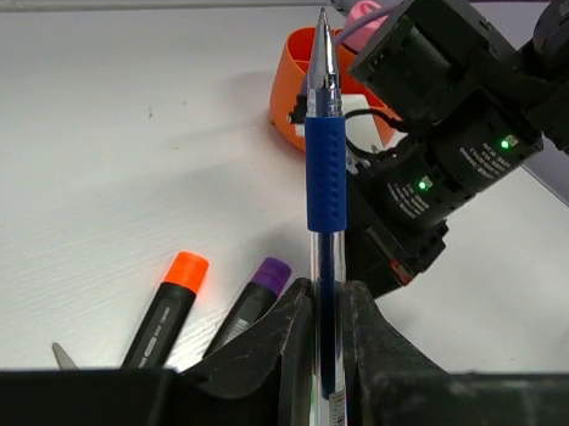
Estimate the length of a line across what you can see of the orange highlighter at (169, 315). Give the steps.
True size: about 2.5 cm
Endpoints: (150, 306), (183, 322)
Apparent size = sqrt((183 - 150)^2 + (322 - 306)^2) = 37 px
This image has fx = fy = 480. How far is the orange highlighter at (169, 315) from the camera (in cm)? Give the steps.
Depth = focal length * true size / apparent size = 480 * 2.5 / 37 = 32.4 cm
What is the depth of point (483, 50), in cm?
25.3
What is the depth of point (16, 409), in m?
0.03
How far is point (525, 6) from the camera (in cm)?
70.1
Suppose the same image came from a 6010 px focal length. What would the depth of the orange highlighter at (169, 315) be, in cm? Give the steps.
Depth = focal length * true size / apparent size = 6010 * 2.5 / 37 = 406.1 cm
